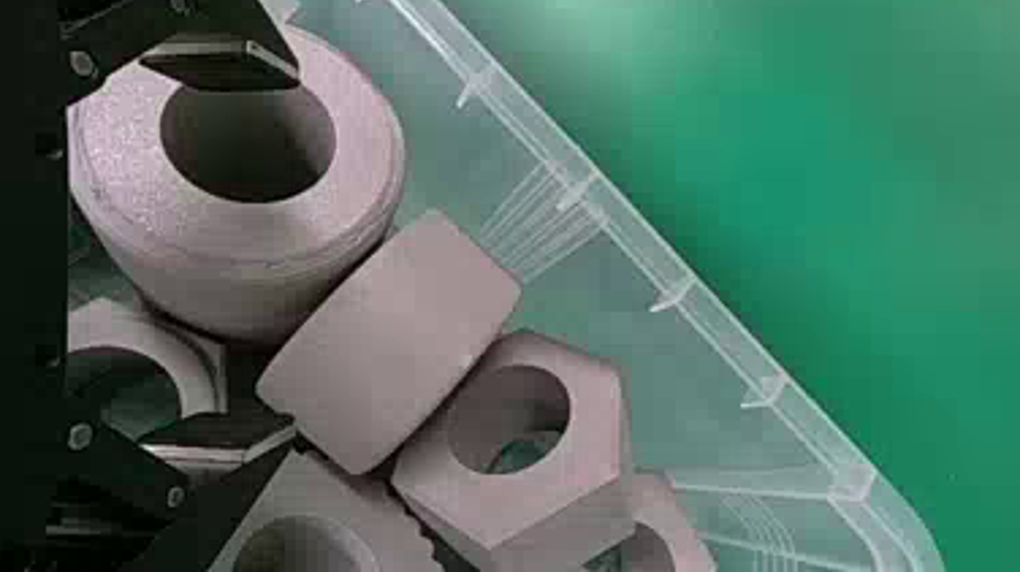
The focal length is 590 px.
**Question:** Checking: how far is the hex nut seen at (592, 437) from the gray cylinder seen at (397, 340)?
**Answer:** 0.080 metres

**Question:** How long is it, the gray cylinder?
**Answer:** 0.084 metres

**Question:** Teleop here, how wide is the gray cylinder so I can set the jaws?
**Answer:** 0.049 metres

